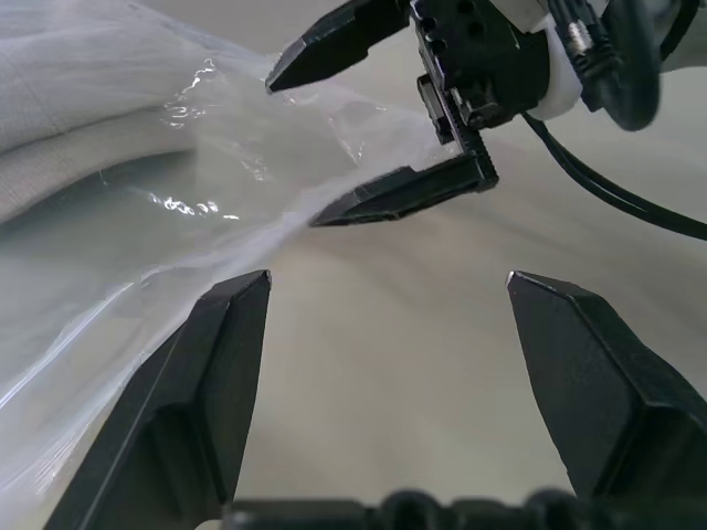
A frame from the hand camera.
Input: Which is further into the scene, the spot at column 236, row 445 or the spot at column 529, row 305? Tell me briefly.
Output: It's the spot at column 529, row 305.
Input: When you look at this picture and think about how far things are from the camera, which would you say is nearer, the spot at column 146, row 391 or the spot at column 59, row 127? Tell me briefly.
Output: The spot at column 146, row 391 is closer.
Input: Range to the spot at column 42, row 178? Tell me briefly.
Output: About 7.0 inches from the camera.
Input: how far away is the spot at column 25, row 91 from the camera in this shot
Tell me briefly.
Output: 7.1 inches, roughly.
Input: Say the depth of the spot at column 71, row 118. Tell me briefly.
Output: Its depth is about 7.5 inches.
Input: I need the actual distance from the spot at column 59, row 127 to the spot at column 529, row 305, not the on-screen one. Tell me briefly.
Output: My estimate is 8.0 inches.
